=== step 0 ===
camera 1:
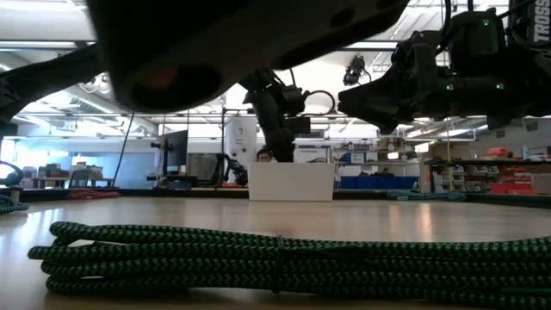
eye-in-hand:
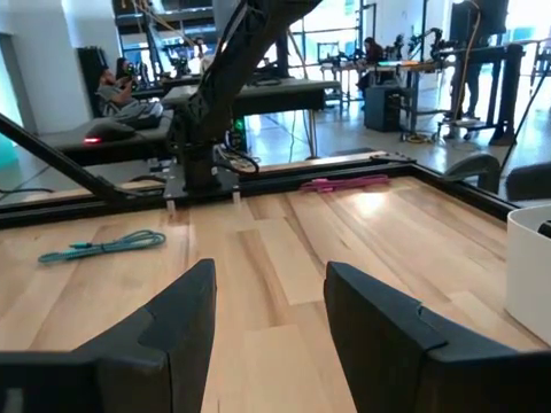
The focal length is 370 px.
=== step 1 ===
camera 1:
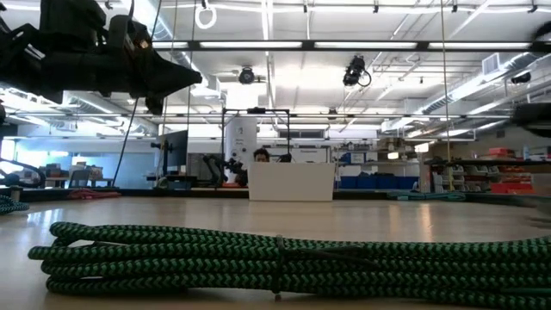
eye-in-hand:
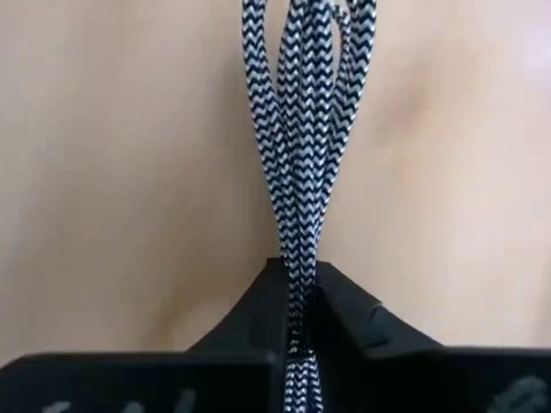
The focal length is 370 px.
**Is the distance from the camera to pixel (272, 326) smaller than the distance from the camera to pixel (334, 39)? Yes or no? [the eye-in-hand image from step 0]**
Yes.

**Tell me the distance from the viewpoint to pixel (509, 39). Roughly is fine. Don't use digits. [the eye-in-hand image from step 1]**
One hundred forty-one millimetres.

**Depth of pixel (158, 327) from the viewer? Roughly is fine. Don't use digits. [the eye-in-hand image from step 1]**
One hundred eight millimetres.

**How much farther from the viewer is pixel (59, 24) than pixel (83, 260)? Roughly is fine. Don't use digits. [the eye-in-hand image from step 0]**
Three thousand nine hundred thirty-nine millimetres.

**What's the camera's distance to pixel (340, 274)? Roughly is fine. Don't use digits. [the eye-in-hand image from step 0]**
Ninety-six millimetres.

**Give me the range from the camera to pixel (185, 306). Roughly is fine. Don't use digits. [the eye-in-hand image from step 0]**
Seventy-three millimetres.

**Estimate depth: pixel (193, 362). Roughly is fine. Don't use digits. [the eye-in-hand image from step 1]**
Thirty-five millimetres.

